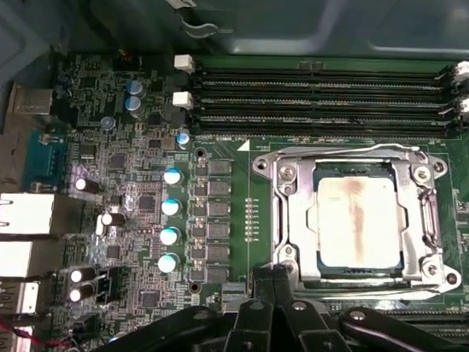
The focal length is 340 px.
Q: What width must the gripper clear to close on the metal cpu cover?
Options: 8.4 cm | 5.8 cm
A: 8.4 cm
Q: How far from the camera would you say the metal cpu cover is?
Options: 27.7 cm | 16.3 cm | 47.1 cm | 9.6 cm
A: 16.3 cm
